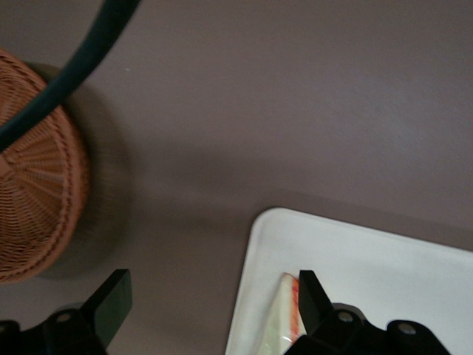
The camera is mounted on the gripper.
For alignment with the basket located at <45, 166>, the direction of travel is left.
The camera depth at the basket located at <45, 166> is 37 centimeters.
As shown by the wrist cam, the gripper reaches the basket located at <45, 166> in aim by moving up.
